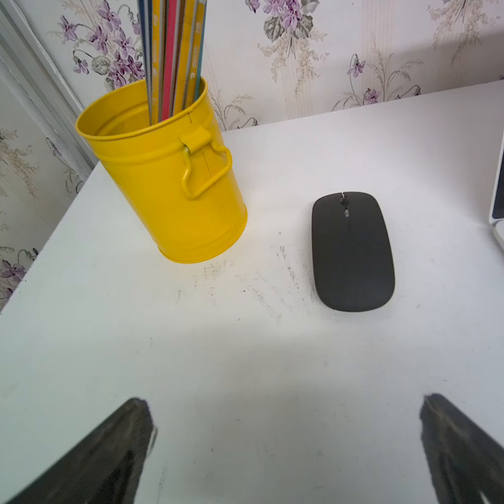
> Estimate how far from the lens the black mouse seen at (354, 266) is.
approx. 19.7 cm
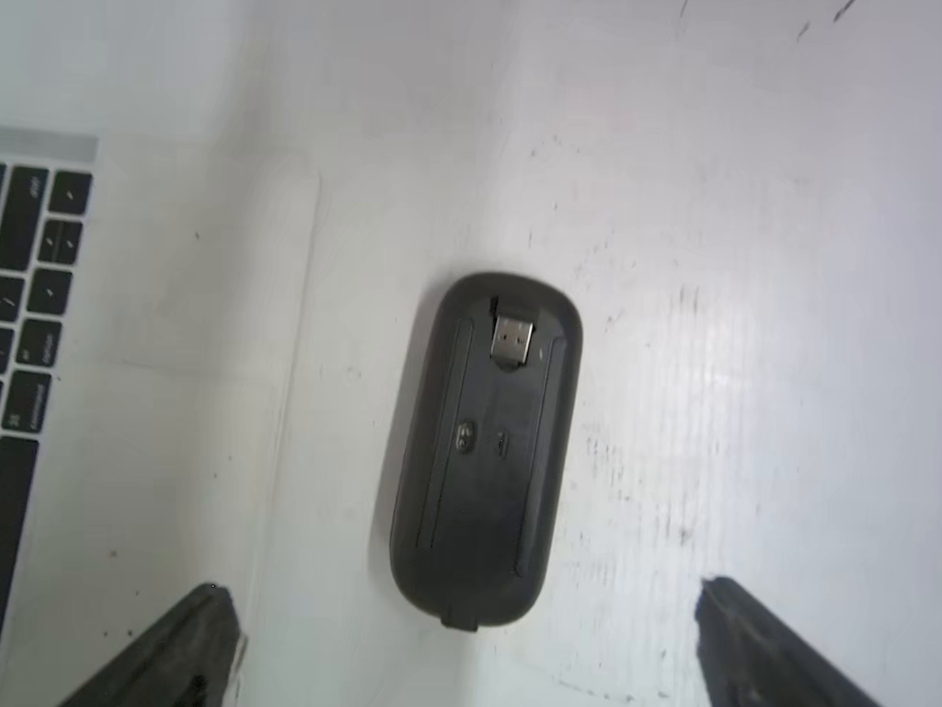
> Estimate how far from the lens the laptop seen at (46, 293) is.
approx. 18.9 cm
